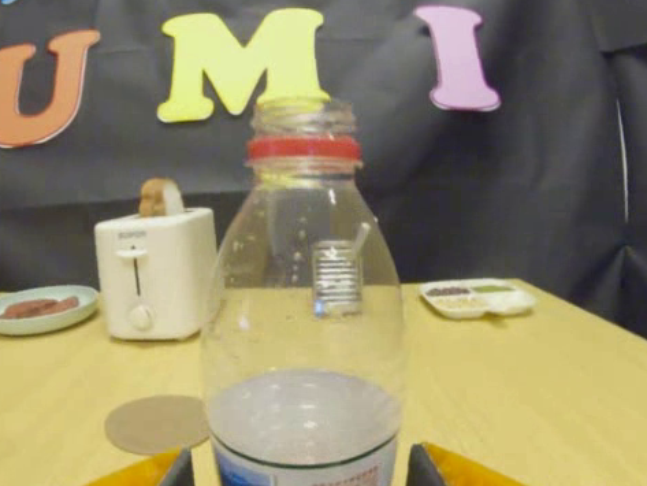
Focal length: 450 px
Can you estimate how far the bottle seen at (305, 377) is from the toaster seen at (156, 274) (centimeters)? My estimate is 42.7 cm.
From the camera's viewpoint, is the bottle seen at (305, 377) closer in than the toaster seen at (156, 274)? Yes.
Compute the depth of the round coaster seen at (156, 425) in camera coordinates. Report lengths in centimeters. Close to 28.5 cm.
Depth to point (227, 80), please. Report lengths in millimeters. 842 mm, roughly.
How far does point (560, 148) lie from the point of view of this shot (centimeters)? Estimated at 86.5 cm.
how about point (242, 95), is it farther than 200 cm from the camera No.
